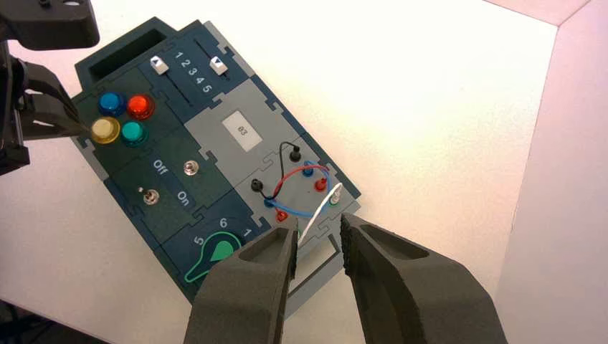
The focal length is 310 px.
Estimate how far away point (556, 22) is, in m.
0.526
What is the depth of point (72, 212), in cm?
41.8
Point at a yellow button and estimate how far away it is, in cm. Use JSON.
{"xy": [105, 129], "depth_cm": 34.9}
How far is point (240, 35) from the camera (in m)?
0.496
